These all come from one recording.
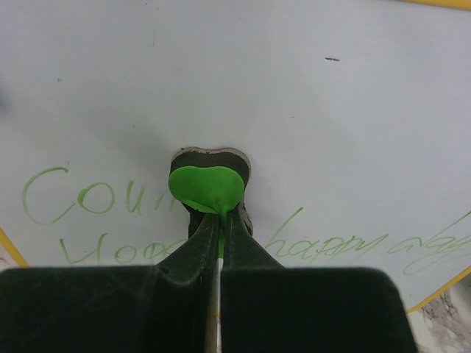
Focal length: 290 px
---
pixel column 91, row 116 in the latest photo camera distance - 12.4cm
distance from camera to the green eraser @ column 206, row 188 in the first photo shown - 12.8cm
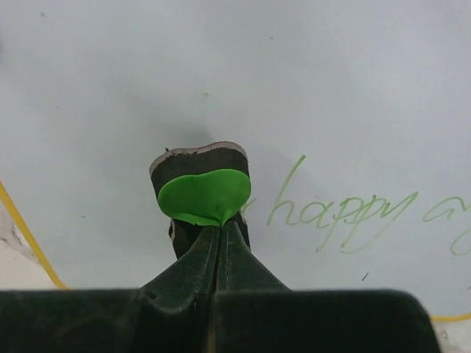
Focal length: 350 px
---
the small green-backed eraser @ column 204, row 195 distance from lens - 12.8cm
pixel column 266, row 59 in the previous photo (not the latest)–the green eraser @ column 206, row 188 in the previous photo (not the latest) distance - 5.8cm
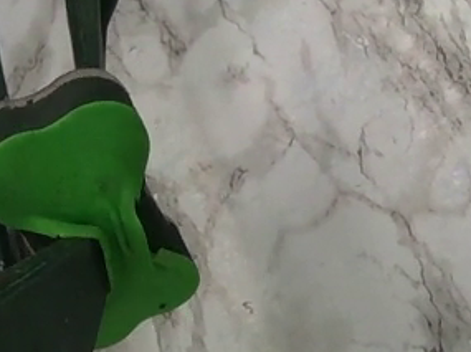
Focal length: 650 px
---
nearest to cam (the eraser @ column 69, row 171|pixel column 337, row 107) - the eraser @ column 69, row 171
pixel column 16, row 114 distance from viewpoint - 13.5cm
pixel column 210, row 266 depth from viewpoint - 35.2cm
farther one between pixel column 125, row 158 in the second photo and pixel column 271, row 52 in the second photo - pixel column 125, row 158 in the second photo
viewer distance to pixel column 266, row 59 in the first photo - 11.1cm
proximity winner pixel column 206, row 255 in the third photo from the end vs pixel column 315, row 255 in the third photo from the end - pixel column 206, row 255 in the third photo from the end
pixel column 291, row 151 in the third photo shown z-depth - 35.2cm
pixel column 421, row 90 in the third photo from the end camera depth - 12.2cm
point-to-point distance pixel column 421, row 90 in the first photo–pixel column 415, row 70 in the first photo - 1.0cm
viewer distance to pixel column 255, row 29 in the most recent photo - 37.8cm
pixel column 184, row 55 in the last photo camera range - 38.9cm
